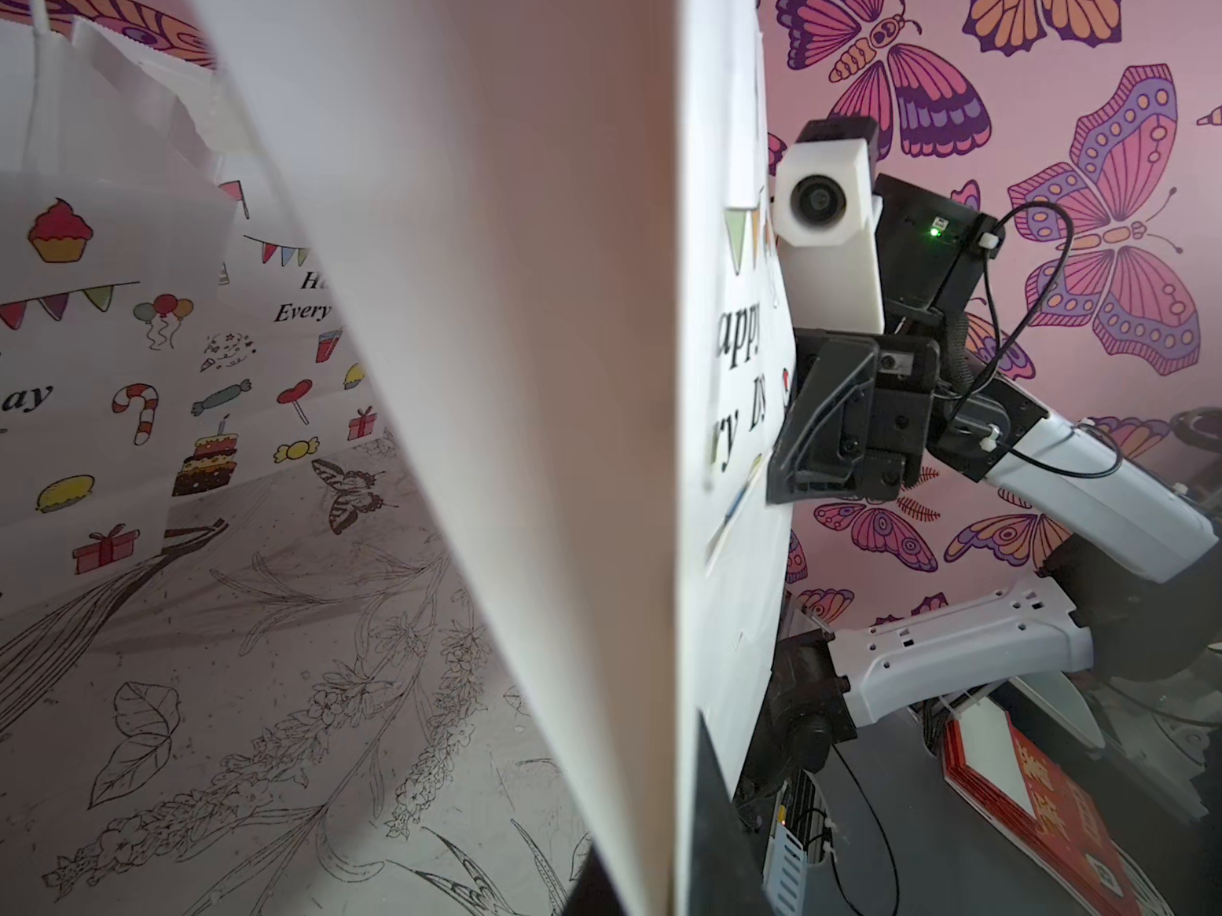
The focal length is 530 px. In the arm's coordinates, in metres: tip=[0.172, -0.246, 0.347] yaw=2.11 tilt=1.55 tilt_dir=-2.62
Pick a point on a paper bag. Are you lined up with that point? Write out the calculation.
Paper bag: at (84, 223)
Spot straight below the gripper: below the image
Error right in the image ~ -0.245 m
Error up in the image ~ 0.181 m
Image right, in the arm's axes = (cos(yaw), sin(yaw)) = (cos(2.11), sin(2.11)) = (-0.513, 0.858)
Image up, in the arm's axes = (-sin(yaw), cos(yaw)) = (-0.858, -0.513)
Move = error right * image right + error up * image up = -0.245 * (-0.513, 0.858) + 0.181 * (-0.858, -0.513) = (-0.030, -0.303) m
New position = tip + move = (0.172, -0.246) + (-0.030, -0.303) = (0.142, -0.549) m
Distance to move = sqrt((-0.030)**2 + (-0.303)**2) = 0.304 m
Lined up (within 0.02 m)? 0.304 >= 0.02, so no
